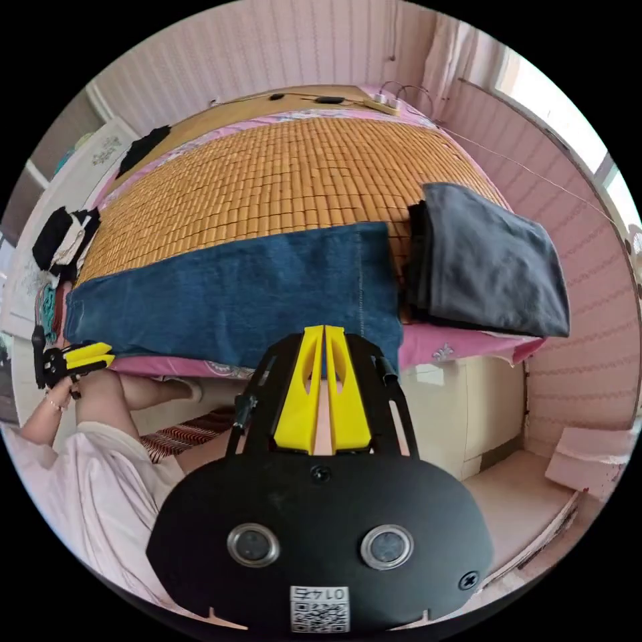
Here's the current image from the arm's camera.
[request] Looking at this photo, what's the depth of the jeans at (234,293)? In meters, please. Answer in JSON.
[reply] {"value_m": 0.33}
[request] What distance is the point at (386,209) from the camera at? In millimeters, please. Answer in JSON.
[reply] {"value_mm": 360}
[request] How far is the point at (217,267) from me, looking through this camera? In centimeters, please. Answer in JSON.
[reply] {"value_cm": 34}
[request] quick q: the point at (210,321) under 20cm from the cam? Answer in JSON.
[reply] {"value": false}
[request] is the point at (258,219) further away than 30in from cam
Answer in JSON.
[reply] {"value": false}
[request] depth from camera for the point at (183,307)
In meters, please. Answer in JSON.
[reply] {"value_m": 0.33}
